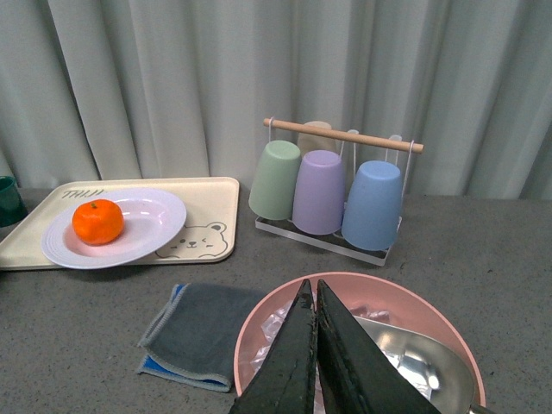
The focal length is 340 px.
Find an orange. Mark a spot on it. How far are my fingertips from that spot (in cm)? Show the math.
Where the fingertips would meet: at (303, 288), depth ≈ 10.0 cm
Orange: at (98, 222), depth ≈ 53.6 cm
Ahead = object depth − fingertip depth = 53.6 − 10.0 = 43.6 cm
Right of the fingertips ≈ -28.7 cm
Down from the fingertips ≈ -0.5 cm
Total distance = √(ahead² + right² + down²) = √(43.6² + (-28.7)² + (-0.5)²) = 52.2 cm
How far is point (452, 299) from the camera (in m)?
0.470
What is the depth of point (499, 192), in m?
0.715
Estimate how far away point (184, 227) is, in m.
0.612
